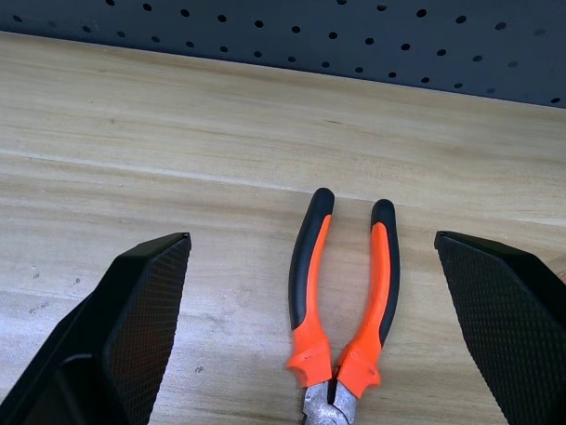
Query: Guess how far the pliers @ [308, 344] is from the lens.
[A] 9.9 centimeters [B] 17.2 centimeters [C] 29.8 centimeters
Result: [B]
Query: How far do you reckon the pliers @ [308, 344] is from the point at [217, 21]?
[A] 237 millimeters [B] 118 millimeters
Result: [A]
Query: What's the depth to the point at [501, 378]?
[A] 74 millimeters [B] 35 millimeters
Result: [A]
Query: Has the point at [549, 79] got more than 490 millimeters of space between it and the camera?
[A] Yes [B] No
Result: [B]
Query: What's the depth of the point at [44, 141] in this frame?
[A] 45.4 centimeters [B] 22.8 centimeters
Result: [B]
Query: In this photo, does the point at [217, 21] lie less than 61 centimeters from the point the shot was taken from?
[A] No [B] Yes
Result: [B]
